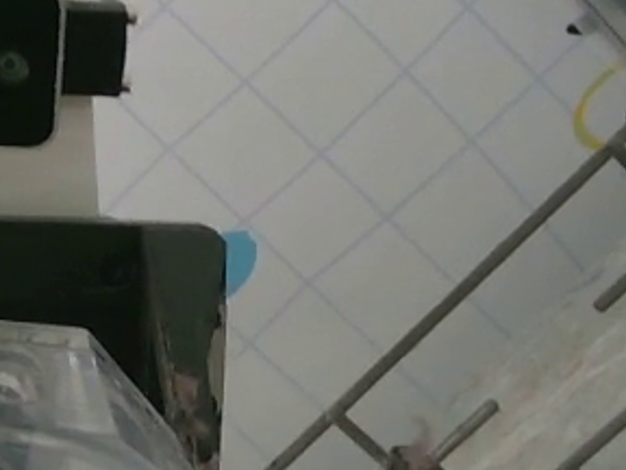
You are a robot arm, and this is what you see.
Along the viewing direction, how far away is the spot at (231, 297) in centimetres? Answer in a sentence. Relative to the camera, the spot at (231, 297) sits at a depth of 71.9 cm.
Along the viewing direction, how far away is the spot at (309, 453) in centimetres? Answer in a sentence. Relative to the camera, the spot at (309, 453) sits at a depth of 76.3 cm.
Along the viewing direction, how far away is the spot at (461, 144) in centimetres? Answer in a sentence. Relative to the camera, the spot at (461, 144) sits at a depth of 71.6 cm.
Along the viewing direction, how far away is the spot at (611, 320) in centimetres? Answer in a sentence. Relative to the camera, the spot at (611, 320) sits at a depth of 63.3 cm.
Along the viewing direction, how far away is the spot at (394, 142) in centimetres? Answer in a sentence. Relative to the camera, the spot at (394, 142) sits at a depth of 70.6 cm.
